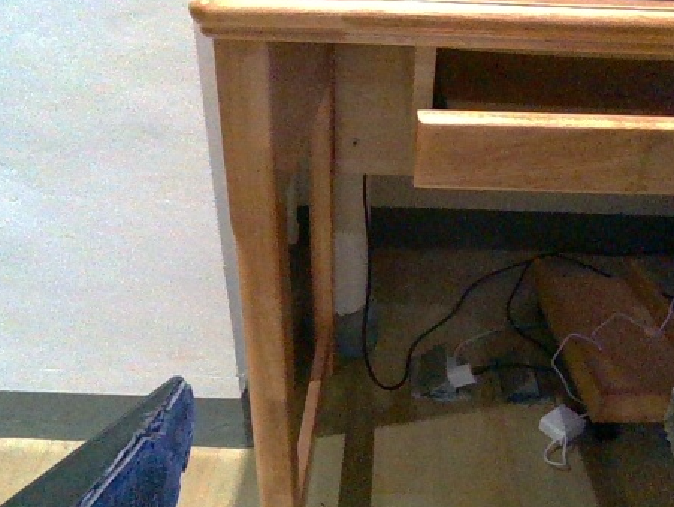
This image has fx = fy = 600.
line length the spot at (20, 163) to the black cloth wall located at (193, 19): no black cloth wall in this image
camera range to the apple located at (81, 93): no apple in this image
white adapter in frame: true
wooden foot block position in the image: (623, 346)
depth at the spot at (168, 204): 762 millimetres
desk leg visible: true
